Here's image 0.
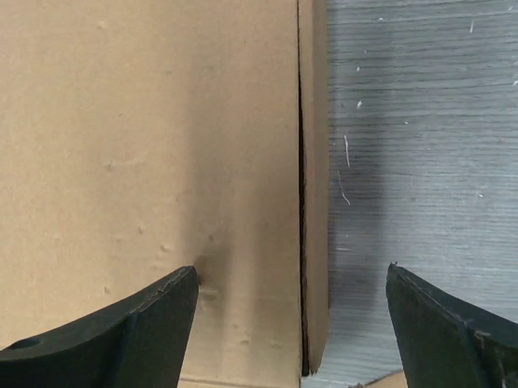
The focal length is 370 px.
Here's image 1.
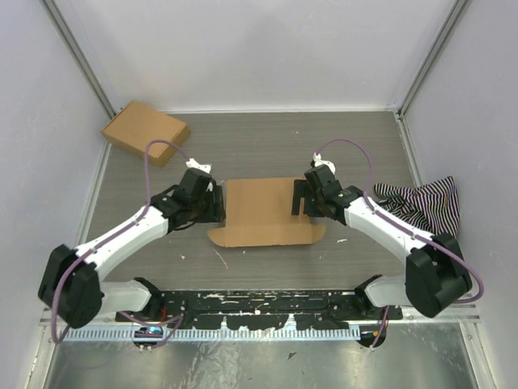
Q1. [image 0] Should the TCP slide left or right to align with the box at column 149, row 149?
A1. left

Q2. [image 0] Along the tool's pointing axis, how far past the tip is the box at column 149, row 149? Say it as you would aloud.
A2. four centimetres

